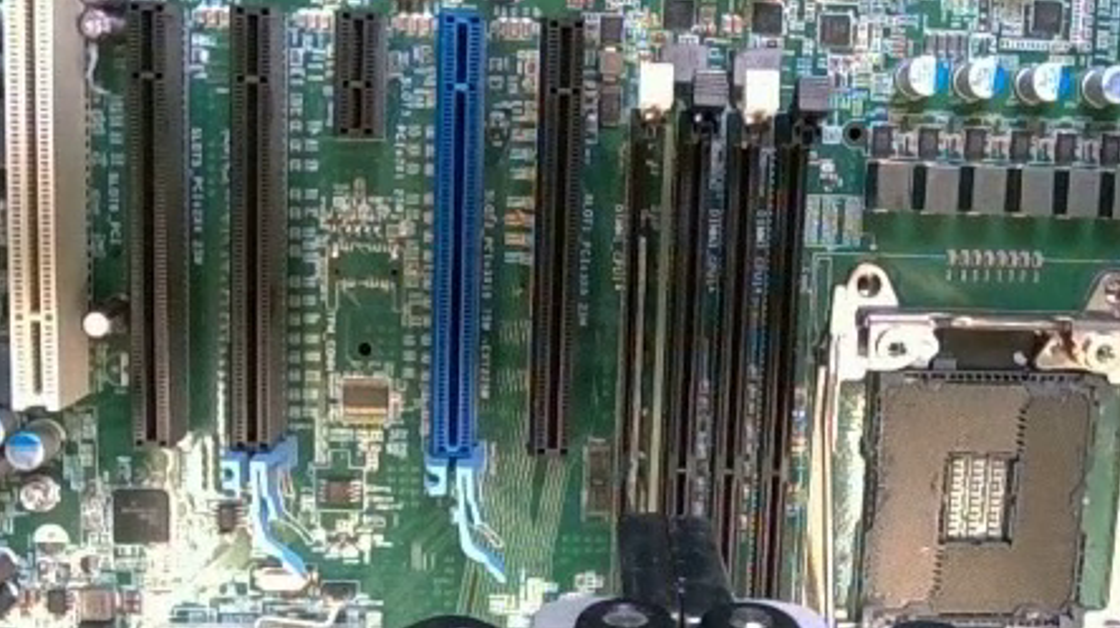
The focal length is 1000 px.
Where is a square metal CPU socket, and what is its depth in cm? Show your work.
Position in the image: (980, 452)
Edge pixels: (865, 497), (1080, 503)
Size in pixels = √((1080 − 865)² + (503 − 497)²) = 215 px
Physical size ≈ 4.9 cm
Depth = focal length × physical size / size in pixels = 1000 × 4.9 / 215 = 22.8 cm
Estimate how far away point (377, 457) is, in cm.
21.1
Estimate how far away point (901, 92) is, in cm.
20.7
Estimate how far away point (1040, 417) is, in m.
0.217
